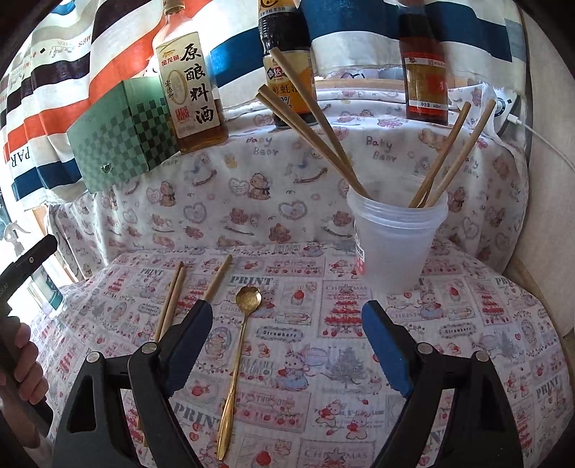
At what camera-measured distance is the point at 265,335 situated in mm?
195

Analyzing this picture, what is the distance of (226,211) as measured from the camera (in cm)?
28.2

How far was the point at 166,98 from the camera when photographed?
0.667 ft

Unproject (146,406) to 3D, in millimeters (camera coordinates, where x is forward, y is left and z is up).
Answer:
(40, 40, -47)

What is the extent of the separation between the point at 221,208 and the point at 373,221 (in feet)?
0.642

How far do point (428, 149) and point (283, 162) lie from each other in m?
0.171

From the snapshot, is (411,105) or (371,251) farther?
(411,105)

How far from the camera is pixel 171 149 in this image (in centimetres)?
27.2

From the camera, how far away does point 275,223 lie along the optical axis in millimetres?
289

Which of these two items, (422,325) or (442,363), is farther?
(422,325)

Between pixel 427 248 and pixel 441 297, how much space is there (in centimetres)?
6.4

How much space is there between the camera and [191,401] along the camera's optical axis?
0.464 ft

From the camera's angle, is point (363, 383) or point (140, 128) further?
point (140, 128)

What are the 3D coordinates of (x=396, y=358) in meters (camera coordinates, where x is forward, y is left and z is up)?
(0.068, -0.041, -0.044)

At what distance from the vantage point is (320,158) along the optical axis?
0.232 metres

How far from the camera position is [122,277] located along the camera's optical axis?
0.299 meters

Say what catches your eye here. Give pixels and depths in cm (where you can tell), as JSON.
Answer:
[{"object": "red-capped bottle", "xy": [424, 68]}, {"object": "gold spoon", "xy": [235, 364], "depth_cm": 17.2}, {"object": "translucent plastic cup", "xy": [394, 245], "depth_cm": 16.9}]

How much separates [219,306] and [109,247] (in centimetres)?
33.2
